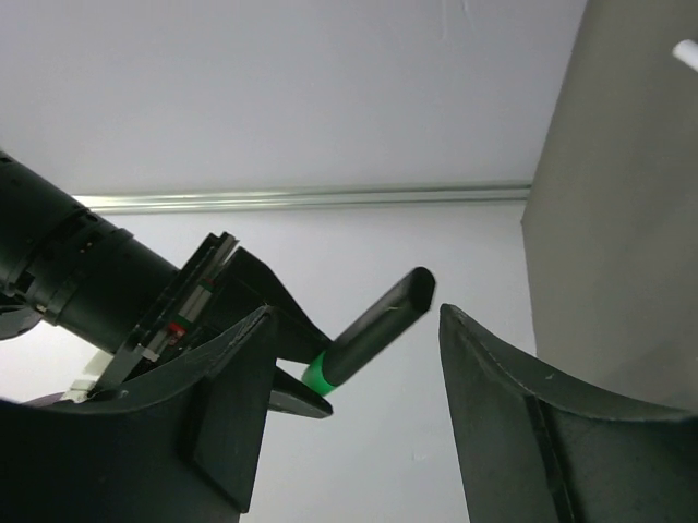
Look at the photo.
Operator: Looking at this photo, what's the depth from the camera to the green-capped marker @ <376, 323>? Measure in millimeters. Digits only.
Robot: 169
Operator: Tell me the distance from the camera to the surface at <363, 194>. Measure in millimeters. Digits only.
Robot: 768
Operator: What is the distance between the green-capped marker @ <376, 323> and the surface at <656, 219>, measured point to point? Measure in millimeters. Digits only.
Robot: 226
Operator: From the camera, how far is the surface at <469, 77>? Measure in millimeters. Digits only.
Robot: 555
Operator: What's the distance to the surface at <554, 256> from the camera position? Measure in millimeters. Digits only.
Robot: 515
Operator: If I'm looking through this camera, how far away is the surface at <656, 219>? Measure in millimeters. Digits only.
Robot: 279
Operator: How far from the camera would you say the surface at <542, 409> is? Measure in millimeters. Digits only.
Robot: 64
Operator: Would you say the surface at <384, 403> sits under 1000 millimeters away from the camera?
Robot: Yes
